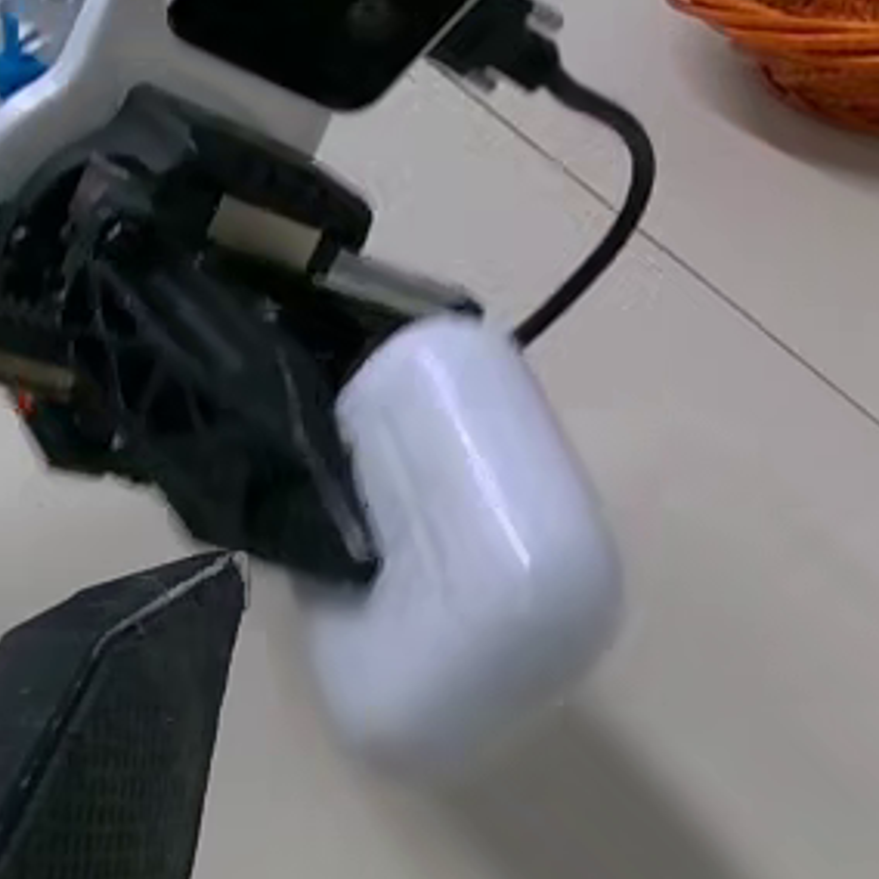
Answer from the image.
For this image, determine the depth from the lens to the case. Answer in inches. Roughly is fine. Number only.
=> 5
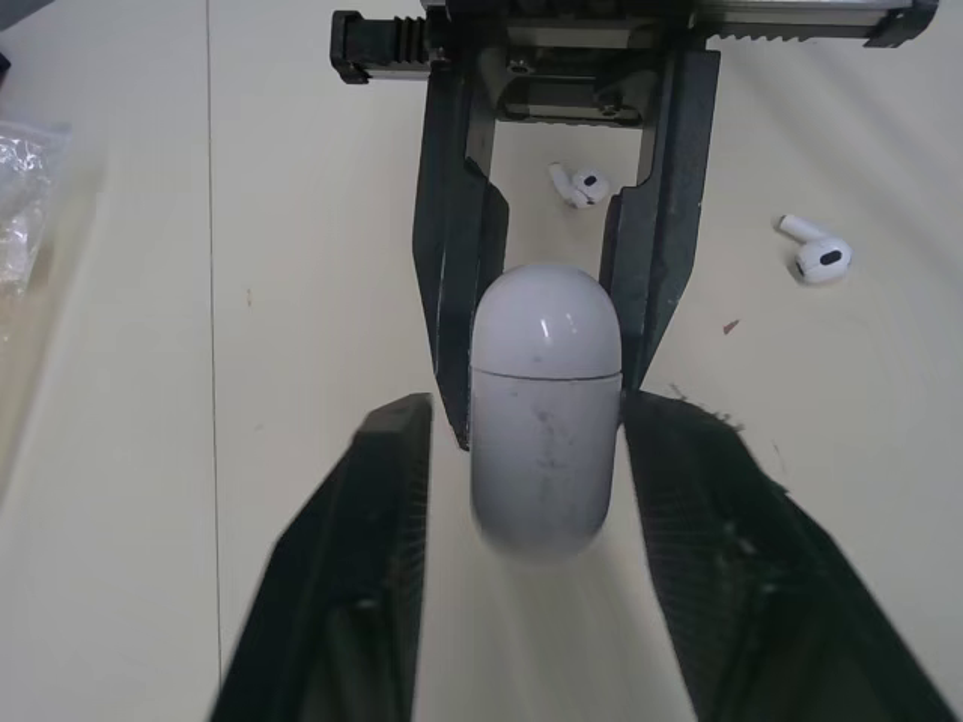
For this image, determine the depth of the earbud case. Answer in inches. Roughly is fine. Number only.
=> 3
